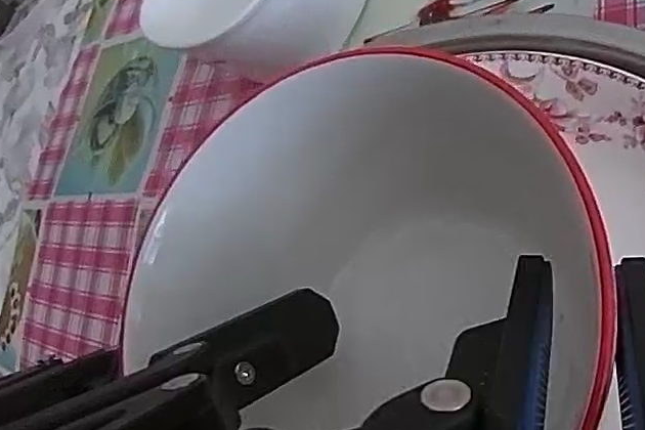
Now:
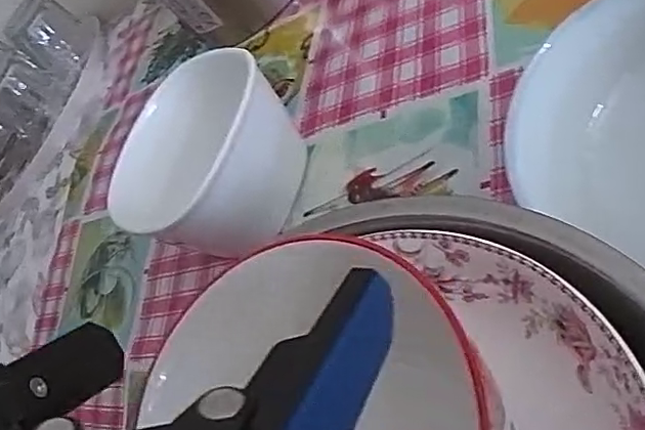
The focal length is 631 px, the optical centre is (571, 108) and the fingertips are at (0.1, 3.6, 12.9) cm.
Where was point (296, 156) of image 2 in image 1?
out of view
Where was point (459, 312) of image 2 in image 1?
[578, 155]
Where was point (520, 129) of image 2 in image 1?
out of view
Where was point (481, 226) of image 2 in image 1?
[616, 54]
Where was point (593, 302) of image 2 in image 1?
out of view
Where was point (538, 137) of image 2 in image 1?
out of view
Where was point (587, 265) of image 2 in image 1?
out of view
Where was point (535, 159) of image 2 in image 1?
out of view
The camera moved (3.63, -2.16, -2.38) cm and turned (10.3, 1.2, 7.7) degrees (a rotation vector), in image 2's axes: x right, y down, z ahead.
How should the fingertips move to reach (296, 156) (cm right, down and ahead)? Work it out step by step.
Match in image 1: out of view, so can't triangulate
Estimated depth ~ 30.7 cm
Right of the camera ~ -14.4 cm
Down from the camera ~ 2.5 cm
From the fingertips = (right, down, depth) - fingertips = (-14.4, 2.5, 30.7) - (0.1, 3.6, 12.9) = (-14.5, -1.1, 17.8) cm
Between the fingers? no
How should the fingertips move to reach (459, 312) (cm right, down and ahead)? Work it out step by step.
Match in image 1: (578, 155)
Lens distortion: small
Without the rotation = (578, 155) rotated by (-10.3, -1.2, -7.7) degrees = (579, 271)
Shift in x = 579 - 459 = 120 px
Pixels from centre = 579 - 571 = 8 px
Depth = (focal length * move right - pixels from centre * move ahead) / shift = (631 * 3.63 - 8 * (-2.38)) / 120 = (2290.53 - (-19.04)) / 120 = 2309.57 / 120 = 19.2 cm
Right of the camera ~ -3.6 cm
Down from the camera ~ 6.5 cm
From the fingertips = (right, down, depth) - fingertips = (-3.6, 6.5, 19.2) - (0.1, 3.6, 12.9) = (-3.7, 2.9, 6.3) cm
Between the fingers? no
